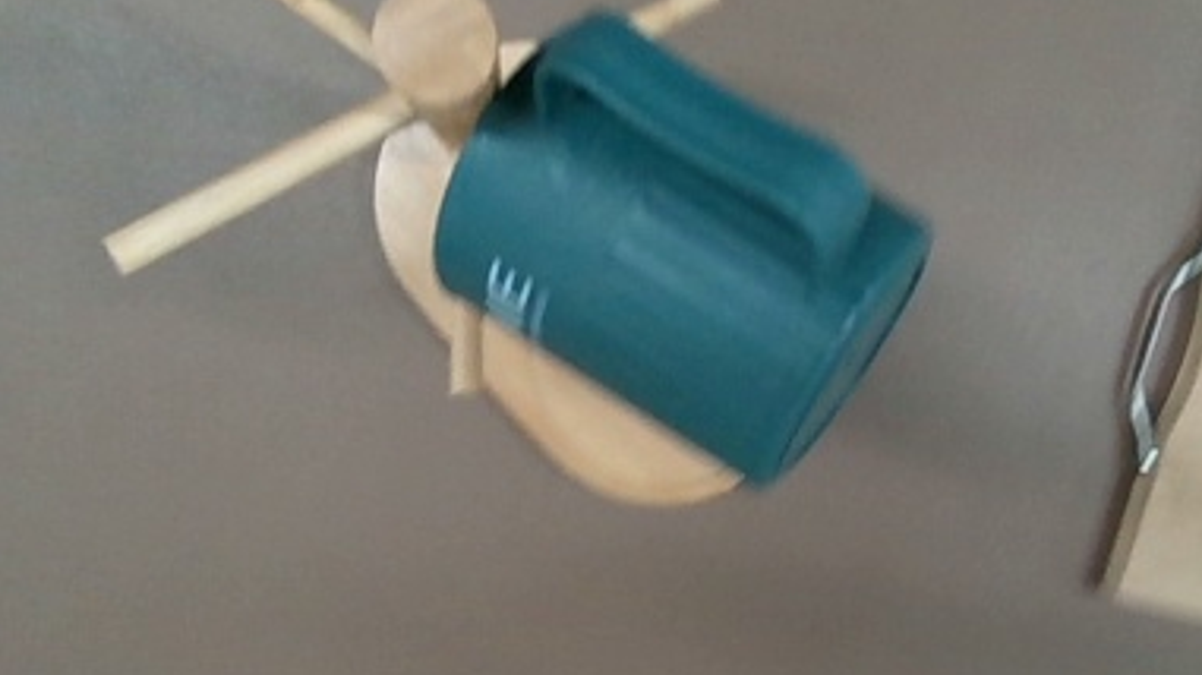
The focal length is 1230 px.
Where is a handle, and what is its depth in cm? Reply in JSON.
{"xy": [676, 108], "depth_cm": 25.4}
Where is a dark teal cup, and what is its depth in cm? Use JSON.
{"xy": [657, 228], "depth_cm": 26.7}
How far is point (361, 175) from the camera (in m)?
0.516
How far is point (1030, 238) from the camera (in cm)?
55.6
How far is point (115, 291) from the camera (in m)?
0.512
